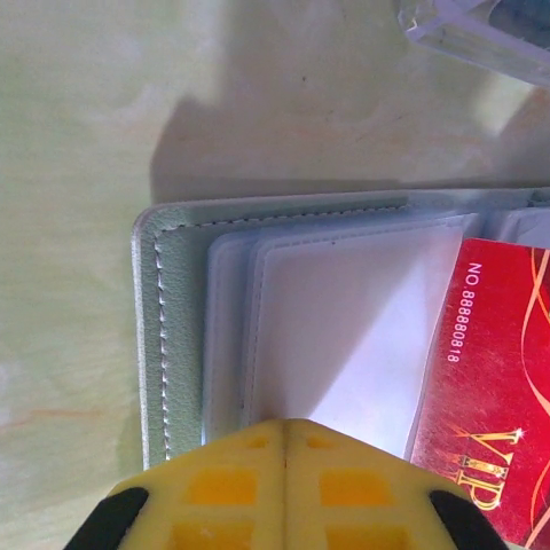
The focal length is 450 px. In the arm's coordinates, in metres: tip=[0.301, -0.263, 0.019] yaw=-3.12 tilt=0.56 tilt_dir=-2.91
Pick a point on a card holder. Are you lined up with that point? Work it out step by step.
Card holder: at (172, 332)
Going straight down, the gripper lands at: (285, 415)
Error right in the image ≈ -0.021 m
Error up in the image ≈ 0.026 m
Image right, in the arm's axes = (cos(yaw), sin(yaw)) = (cos(-3.12), sin(-3.12)) = (-1.000, -0.022)
Image up, in the arm's axes = (-sin(yaw), cos(yaw)) = (0.022, -1.000)
Move = error right * image right + error up * image up = -0.021 * (-1.000, -0.022) + 0.026 * (0.022, -1.000) = (0.022, -0.026) m
Target = tip + move = (0.301, -0.263) + (0.022, -0.026) = (0.323, -0.289) m
Distance to move = sqrt(0.022^2 + (-0.026)^2) = 0.034 m
Lined up (within 0.02 m)? 0.034 >= 0.02, so no
